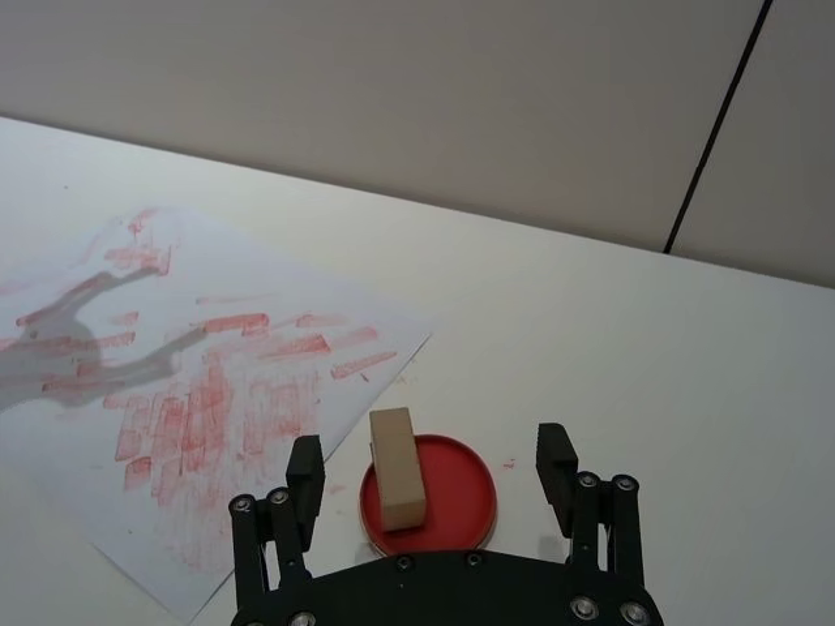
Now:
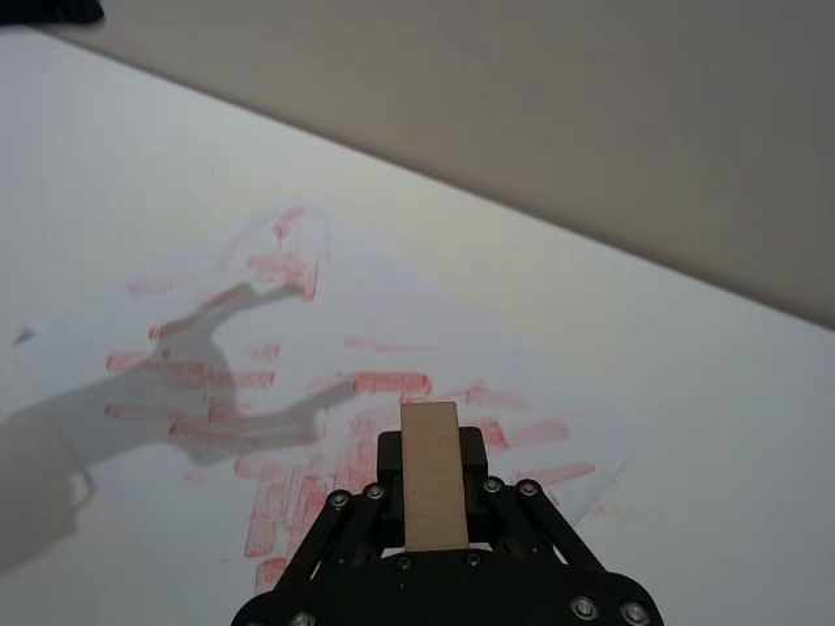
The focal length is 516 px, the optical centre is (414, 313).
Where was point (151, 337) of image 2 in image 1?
[19, 324]
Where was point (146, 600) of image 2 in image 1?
[32, 507]
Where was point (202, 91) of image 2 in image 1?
[52, 125]
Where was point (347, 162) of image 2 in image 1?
[193, 167]
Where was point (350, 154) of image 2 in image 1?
[195, 160]
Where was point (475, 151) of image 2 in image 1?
[298, 141]
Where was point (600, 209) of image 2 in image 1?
[403, 172]
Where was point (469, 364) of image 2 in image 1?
[299, 300]
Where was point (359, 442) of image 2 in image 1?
[209, 368]
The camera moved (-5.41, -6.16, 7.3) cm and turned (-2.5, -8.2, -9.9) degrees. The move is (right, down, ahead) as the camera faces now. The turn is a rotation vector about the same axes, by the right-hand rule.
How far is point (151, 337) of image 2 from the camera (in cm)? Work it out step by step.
Match in image 1: (19, 324)
Lens distortion: small
Corrected for the turn = (19, 324) rotated by (2.5, 8.2, 9.9) degrees = (129, 245)
Disparity in y = 245 - 337 = -92 px
Pixels from centre = 245 - 313 = -68 px
Depth = (focal length * move down - pixels from centre * move ahead) / disparity = (516 * (-6.16) - (-68) * 7.3) / (-92) = (-3178.56 - (-496.4)) / (-92) = -2682.16 / (-92) = 29.2 cm
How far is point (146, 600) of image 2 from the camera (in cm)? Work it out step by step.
Match in image 1: (32, 507)
Lens distortion: small
Corrected for the turn = (32, 507) rotated by (2.5, 8.2, 9.9) degrees = (117, 410)
Disparity in y = 410 - 600 = -190 px
Pixels from centre = 410 - 313 = 97 px
Depth = (focal length * move down - pixels from centre * move ahead) / disparity = (516 * (-6.16) - 97 * 7.3) / (-190) = (-3178.56 - 708.1) / (-190) = -3886.66 / (-190) = 20.5 cm
